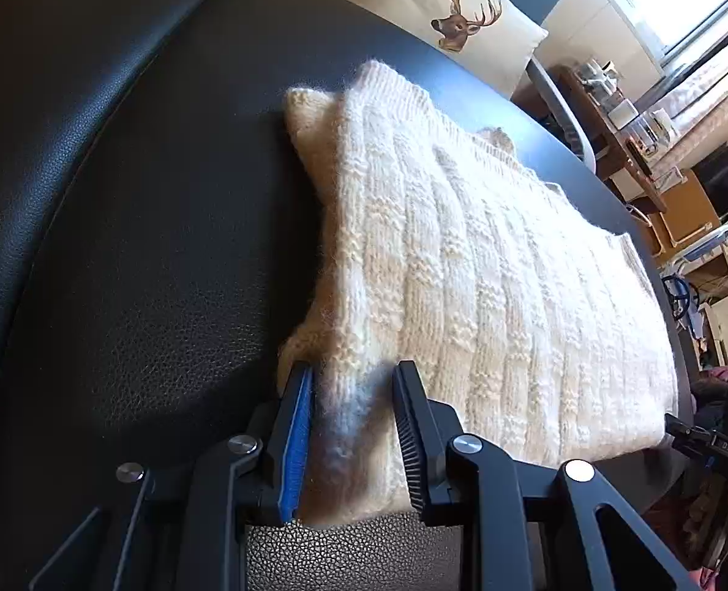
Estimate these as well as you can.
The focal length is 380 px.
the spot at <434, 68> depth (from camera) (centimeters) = 35.2
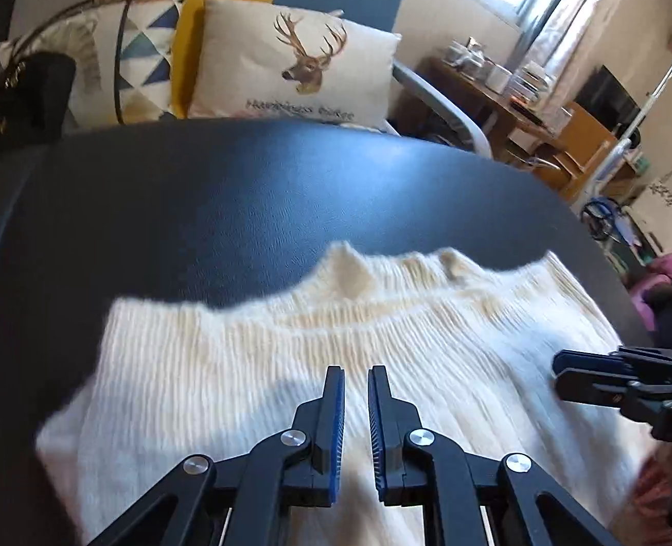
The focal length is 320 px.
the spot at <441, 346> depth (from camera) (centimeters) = 16.5
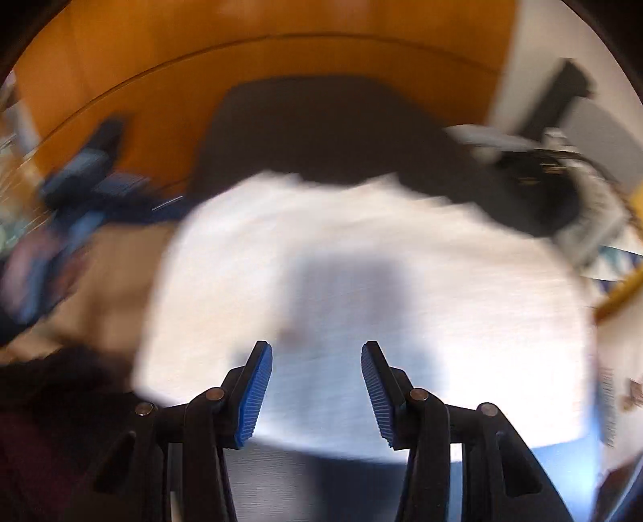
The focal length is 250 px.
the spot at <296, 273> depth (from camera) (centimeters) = 24.9
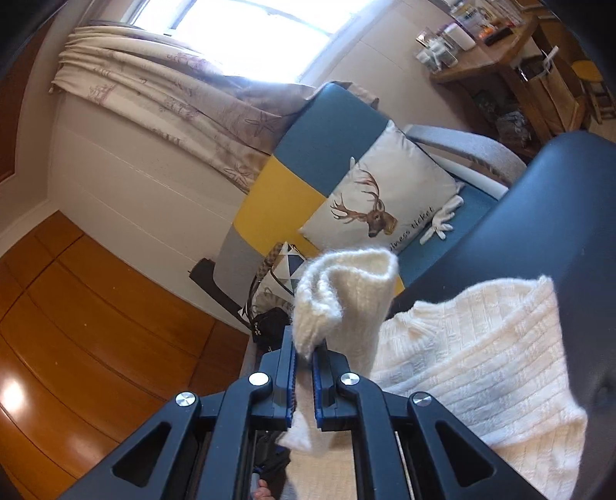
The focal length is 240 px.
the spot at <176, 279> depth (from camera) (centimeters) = 146.8
